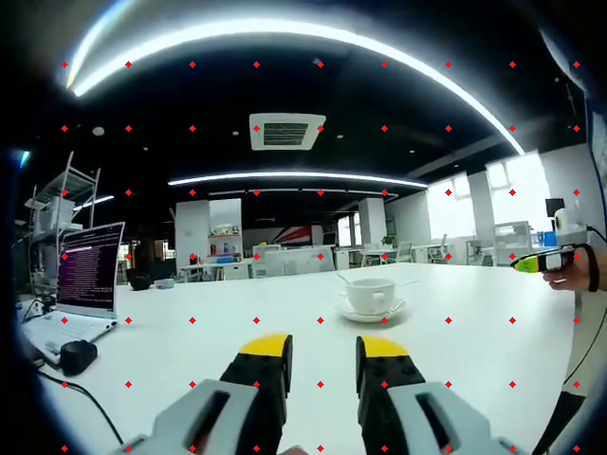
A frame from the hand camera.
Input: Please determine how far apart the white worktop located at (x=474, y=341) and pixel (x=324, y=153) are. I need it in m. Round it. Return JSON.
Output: {"result_m": 3.6}
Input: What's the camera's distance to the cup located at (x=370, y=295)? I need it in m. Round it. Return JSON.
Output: {"result_m": 0.3}
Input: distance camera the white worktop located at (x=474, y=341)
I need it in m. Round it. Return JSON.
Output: {"result_m": 0.2}
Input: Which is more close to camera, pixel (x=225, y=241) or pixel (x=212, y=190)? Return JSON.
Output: {"result": "pixel (x=225, y=241)"}
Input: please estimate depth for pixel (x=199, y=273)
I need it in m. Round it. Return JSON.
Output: {"result_m": 3.7}
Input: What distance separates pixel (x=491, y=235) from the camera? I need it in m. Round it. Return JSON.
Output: {"result_m": 3.4}
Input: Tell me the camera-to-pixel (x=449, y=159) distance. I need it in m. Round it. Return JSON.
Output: {"result_m": 3.4}
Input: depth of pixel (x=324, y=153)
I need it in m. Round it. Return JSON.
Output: {"result_m": 3.3}
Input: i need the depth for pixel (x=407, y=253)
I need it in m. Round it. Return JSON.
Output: {"result_m": 4.0}
